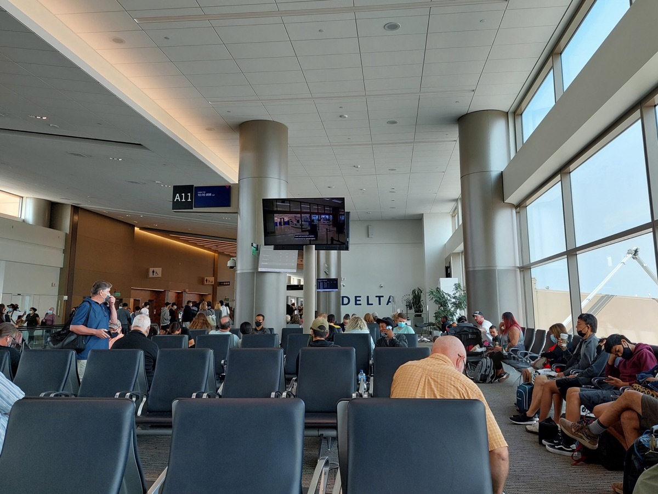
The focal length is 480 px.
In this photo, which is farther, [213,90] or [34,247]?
[34,247]

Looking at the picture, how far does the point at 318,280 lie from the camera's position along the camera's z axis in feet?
71.0

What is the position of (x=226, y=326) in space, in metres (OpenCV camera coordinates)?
(-1.38, 1.07, 6.46)

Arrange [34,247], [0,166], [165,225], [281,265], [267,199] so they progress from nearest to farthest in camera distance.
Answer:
1. [267,199]
2. [281,265]
3. [0,166]
4. [34,247]
5. [165,225]

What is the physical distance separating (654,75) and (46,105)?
31.0ft

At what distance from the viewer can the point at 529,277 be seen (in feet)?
35.9

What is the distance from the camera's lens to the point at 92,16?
23.6 ft

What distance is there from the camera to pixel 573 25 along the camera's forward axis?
7.53 metres

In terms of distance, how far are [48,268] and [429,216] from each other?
16738mm

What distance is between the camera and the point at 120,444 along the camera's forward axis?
6.00 feet

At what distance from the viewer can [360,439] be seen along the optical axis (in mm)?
1783

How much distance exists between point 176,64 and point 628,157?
7.44 metres

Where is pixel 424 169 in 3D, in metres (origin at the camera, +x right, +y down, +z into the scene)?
(3.14, -2.54, 15.86)

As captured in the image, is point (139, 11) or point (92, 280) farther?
point (92, 280)

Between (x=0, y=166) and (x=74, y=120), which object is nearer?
(x=74, y=120)

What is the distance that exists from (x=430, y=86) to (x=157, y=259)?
73.3ft

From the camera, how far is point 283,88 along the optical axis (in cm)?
960

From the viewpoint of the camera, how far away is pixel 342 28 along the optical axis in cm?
754

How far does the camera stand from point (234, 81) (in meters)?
9.33

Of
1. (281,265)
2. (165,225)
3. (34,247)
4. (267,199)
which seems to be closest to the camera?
(267,199)

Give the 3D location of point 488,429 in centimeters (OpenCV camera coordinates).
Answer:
(70, 80, 212)

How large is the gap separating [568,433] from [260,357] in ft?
8.46

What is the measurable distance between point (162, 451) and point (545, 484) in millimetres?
3014
